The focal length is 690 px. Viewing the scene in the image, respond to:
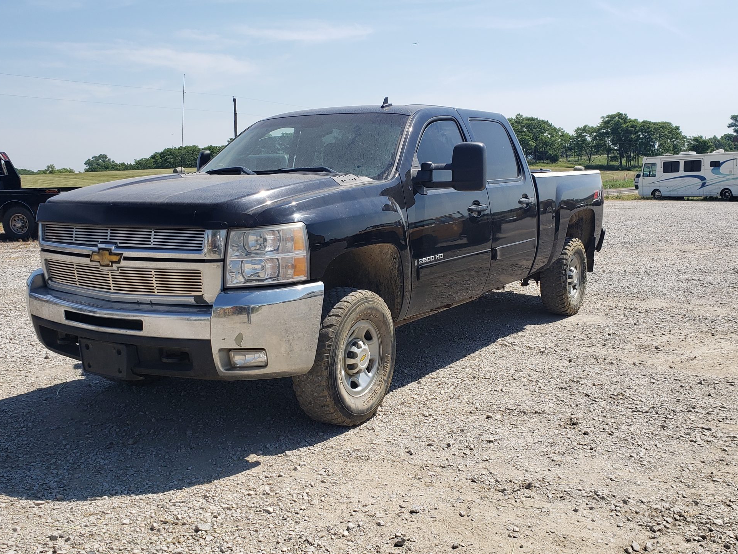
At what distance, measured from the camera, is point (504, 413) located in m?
4.45

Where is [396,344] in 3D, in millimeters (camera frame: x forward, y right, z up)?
(6461, 260, -630)

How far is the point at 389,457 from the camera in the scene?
12.5ft

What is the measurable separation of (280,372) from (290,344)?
161 mm

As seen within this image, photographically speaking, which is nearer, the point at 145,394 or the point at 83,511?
the point at 83,511

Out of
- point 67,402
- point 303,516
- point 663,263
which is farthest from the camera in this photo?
point 663,263

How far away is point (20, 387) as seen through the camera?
5137mm

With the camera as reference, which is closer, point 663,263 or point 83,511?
point 83,511

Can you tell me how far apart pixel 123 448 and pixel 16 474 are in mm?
549

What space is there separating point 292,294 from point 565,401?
2147mm

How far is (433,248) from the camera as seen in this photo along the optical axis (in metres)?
4.82

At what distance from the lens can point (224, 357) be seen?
11.8 feet

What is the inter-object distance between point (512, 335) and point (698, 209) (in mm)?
24603

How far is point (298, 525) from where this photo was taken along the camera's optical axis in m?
3.05

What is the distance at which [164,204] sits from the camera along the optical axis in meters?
3.69

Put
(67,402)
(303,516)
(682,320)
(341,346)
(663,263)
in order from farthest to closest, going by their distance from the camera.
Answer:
(663,263) > (682,320) > (67,402) > (341,346) > (303,516)

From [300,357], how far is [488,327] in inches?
142

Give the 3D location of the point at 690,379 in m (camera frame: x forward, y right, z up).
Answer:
(5.12, 2.39, -0.76)

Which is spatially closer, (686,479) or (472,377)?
(686,479)

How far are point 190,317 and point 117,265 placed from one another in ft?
1.93

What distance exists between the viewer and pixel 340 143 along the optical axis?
16.4 feet

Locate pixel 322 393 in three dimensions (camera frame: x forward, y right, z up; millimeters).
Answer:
(3908, -261, -657)

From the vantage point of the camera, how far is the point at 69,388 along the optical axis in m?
5.08
